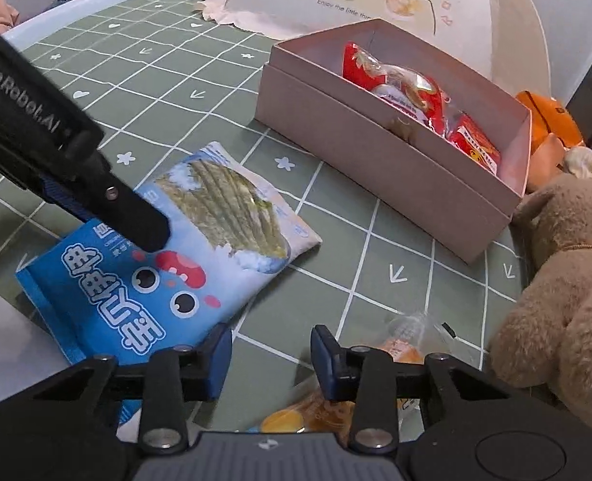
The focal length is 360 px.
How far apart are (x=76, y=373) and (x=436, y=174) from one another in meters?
0.218

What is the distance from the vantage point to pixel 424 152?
21.5 centimetres

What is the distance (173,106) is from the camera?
0.889 feet

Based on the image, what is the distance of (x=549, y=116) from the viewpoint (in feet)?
1.050

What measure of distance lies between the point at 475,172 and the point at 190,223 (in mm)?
170

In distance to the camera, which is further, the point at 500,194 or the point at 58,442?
the point at 500,194

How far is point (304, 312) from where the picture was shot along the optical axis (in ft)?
0.620

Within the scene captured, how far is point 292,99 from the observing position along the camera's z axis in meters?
0.248

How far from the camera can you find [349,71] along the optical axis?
10.92 inches

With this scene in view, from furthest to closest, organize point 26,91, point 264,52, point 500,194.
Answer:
point 264,52
point 500,194
point 26,91

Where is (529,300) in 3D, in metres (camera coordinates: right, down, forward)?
(0.140, 0.035, 0.180)

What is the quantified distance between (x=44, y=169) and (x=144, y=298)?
79mm

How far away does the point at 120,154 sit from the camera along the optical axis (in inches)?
8.89

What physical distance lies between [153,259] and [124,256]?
15 mm

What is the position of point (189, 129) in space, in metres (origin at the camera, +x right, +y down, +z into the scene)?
(-0.080, -0.086, 0.256)

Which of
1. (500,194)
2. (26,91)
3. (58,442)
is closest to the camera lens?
(58,442)

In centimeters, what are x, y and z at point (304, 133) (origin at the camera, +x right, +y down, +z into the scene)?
(0.7, -8.0, 26.0)

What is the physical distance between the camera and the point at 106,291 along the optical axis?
0.151 meters

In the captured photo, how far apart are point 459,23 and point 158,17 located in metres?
0.394

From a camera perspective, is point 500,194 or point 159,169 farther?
point 159,169

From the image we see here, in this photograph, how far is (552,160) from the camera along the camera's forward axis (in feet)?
0.938

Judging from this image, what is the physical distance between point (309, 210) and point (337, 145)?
0.184 feet

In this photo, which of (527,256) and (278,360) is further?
(527,256)
